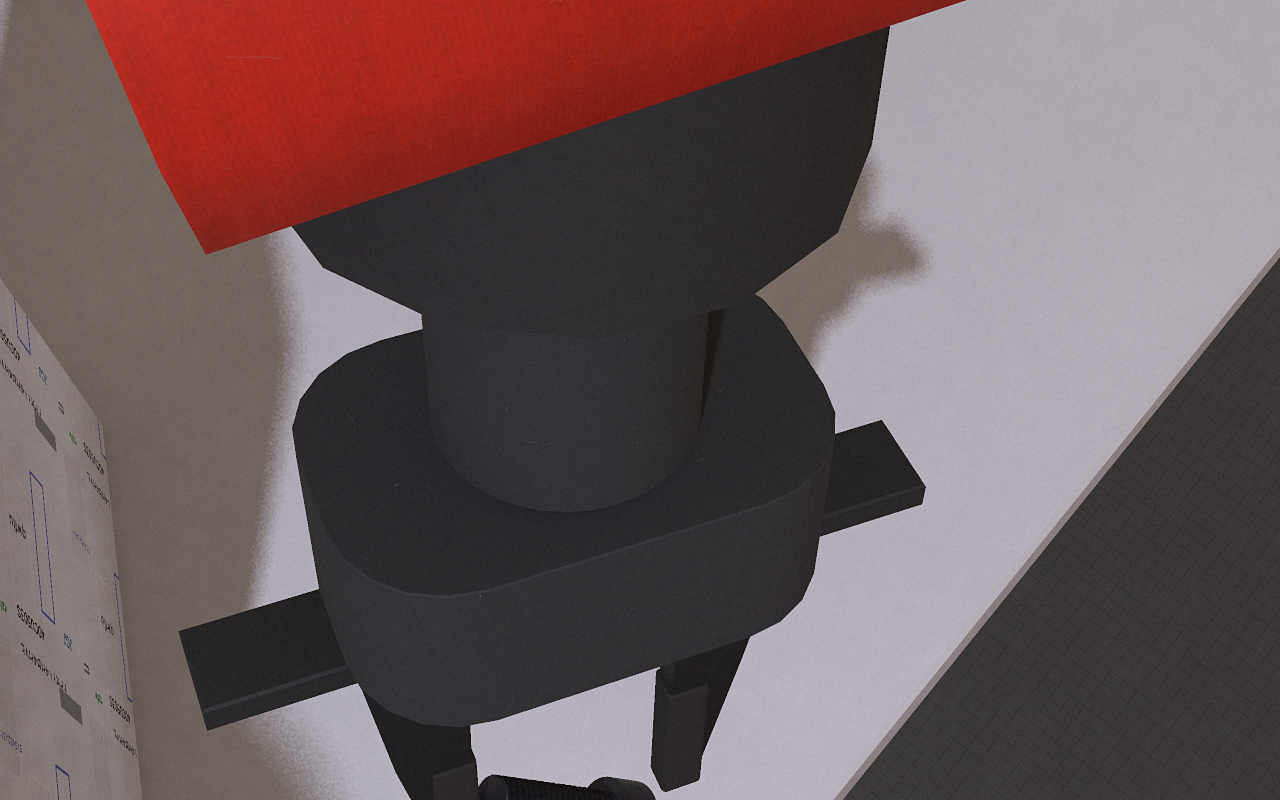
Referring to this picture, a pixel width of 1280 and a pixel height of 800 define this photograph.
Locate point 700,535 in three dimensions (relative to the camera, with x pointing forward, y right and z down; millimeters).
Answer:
(280, 9, 21)

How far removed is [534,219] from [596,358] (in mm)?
48

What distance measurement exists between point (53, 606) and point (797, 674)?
20.5 centimetres

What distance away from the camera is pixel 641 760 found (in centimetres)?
51.8

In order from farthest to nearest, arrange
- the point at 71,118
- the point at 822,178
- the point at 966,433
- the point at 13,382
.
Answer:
the point at 71,118 → the point at 966,433 → the point at 13,382 → the point at 822,178

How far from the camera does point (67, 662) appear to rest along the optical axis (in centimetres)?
46.6

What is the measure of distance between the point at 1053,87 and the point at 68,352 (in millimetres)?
330

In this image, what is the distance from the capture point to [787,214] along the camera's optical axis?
0.722 ft

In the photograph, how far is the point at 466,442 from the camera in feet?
0.891

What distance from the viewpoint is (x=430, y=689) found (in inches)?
11.26

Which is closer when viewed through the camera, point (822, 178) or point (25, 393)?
point (822, 178)

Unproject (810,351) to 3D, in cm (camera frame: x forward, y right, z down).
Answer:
(57.1, 5.3, -1.5)

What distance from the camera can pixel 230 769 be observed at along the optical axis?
1.704 ft

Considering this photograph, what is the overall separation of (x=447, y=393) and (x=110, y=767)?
0.265 metres

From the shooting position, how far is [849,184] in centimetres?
23.2

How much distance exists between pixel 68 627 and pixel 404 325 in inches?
5.95

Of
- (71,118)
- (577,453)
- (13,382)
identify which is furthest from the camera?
(71,118)

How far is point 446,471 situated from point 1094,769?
1193 mm

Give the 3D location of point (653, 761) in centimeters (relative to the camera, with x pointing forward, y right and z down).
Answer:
(38.5, 0.3, 7.6)

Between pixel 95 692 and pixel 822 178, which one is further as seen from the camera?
pixel 95 692

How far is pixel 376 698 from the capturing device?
295mm

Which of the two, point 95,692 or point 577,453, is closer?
point 577,453

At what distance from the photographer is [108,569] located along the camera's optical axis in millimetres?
533
